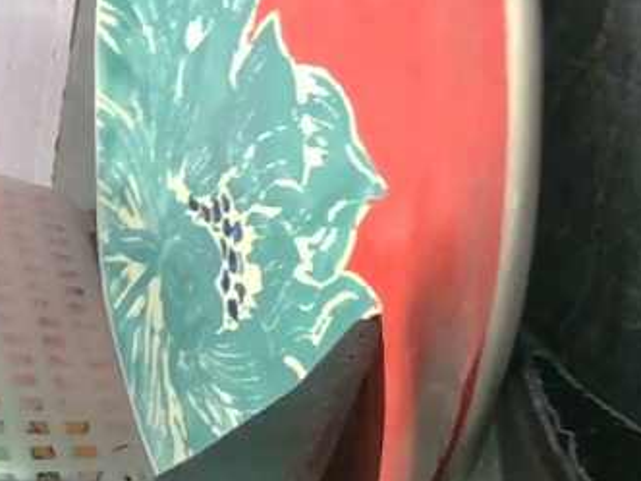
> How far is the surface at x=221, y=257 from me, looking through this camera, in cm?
23.9
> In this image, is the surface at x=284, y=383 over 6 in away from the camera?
yes
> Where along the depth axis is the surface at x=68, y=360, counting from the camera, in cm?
31.9
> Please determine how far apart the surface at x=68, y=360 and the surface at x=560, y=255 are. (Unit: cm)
22.7
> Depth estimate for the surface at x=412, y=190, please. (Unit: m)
0.157
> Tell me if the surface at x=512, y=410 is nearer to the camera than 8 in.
yes
